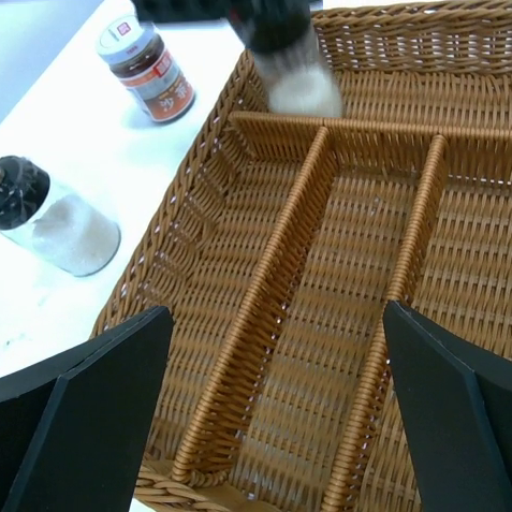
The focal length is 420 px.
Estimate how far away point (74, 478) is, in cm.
8.2
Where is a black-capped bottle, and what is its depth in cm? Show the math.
Position in the image: (11, 196)
Edge pixels: (7, 237), (47, 176)
Apparent size = √((47 − 7)² + (237 − 176)²) = 73 px
Real size ≈ 5.8 cm
Distance from the camera = focal length × real size ÷ apparent size = 420 × 5.8 ÷ 73 = 33.4 cm
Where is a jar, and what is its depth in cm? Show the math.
Position in the image: (144, 67)
Edge pixels: (124, 85), (168, 51)
Apparent size = √((168 − 124)² + (85 − 51)²) = 56 px
Real size ≈ 5.6 cm
Distance from the camera = focal length × real size ÷ apparent size = 420 × 5.6 ÷ 56 = 42.0 cm
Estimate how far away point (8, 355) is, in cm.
38.6
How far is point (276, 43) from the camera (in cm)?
28.7
